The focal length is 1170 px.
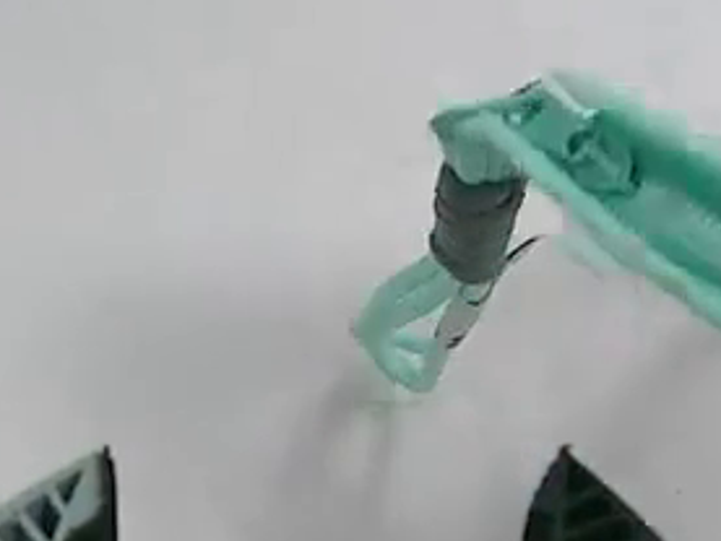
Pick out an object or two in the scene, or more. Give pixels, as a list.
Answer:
- dark slider [472,222]

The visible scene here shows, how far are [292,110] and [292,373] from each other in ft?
0.33

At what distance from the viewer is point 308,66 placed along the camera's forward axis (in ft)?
1.41

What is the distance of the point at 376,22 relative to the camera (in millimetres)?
434

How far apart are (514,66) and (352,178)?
0.07 metres

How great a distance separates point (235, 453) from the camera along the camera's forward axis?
363 millimetres

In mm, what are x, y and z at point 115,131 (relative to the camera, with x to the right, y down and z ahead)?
(-89, -51, 425)

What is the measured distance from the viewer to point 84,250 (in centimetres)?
40.3

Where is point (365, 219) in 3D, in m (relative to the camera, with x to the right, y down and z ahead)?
(0.002, -0.017, 0.396)

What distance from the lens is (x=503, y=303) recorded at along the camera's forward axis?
37.7 centimetres

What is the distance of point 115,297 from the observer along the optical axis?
39.3 cm

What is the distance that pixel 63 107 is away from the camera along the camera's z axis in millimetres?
433

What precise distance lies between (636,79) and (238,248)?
0.472 feet

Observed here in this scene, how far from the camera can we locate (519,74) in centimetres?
41.7

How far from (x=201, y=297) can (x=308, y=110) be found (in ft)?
0.26
